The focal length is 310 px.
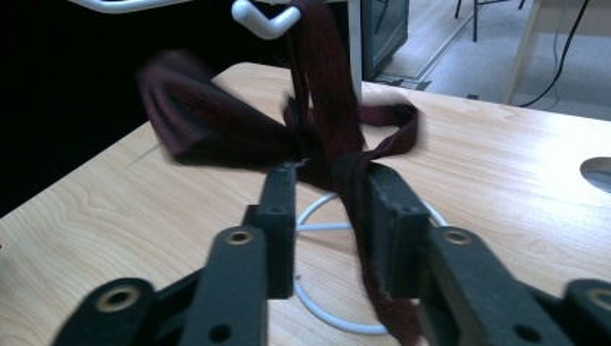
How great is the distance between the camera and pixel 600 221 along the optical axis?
0.790 ft

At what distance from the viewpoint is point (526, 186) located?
275 millimetres

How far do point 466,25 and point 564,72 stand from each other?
2.479 feet

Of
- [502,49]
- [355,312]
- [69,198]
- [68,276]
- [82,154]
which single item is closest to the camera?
[355,312]

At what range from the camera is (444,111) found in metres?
0.370

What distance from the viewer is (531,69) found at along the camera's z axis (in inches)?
59.24

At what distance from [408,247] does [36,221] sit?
43.6cm

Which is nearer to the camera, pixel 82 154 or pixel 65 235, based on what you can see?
pixel 65 235

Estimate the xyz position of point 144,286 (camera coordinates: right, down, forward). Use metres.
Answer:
(-0.031, 0.022, 0.060)

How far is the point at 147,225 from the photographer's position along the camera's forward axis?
12.62 inches

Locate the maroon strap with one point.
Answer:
(218,117)

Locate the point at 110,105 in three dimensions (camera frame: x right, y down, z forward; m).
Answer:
(-0.500, -0.171, 0.800)

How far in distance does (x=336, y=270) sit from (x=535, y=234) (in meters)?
0.157

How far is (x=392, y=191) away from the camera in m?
0.084

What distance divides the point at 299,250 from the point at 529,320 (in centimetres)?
22.8

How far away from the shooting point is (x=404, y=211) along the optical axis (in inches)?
2.91

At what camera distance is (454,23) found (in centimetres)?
207.9

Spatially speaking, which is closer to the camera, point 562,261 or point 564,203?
point 562,261
